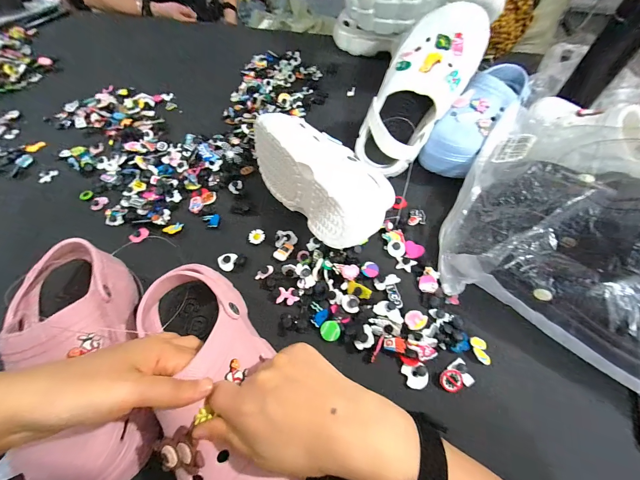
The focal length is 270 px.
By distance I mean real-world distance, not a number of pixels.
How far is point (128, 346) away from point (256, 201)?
292 millimetres

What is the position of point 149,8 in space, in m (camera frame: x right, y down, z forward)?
(-0.597, -0.810, 0.952)

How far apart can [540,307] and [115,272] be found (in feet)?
1.64

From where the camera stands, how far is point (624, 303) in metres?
0.26

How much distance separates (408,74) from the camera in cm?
37.4

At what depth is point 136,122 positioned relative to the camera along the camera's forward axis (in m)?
0.57

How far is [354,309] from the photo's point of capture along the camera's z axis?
1.131 feet

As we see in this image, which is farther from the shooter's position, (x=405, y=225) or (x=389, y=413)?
(x=405, y=225)

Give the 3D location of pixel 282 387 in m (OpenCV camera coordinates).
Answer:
(-0.026, 0.105, 0.192)

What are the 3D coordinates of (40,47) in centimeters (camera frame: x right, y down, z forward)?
(-79.2, -54.6, 77.0)

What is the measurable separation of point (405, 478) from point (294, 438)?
7.3 centimetres

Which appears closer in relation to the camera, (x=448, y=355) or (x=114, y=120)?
(x=448, y=355)

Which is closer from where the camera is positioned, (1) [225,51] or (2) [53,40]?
(2) [53,40]

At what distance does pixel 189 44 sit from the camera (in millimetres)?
1067

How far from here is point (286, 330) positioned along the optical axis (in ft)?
1.13

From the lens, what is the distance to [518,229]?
29.7 centimetres

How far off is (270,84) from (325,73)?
5.71 inches

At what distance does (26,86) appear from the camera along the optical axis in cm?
66.9

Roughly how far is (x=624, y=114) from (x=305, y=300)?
48.7 centimetres

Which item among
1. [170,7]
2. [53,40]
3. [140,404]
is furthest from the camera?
[170,7]

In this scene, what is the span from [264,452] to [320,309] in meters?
0.18

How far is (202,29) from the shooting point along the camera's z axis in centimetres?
110.0

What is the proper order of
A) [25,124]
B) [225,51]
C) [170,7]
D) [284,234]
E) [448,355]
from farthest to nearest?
[225,51], [170,7], [25,124], [284,234], [448,355]
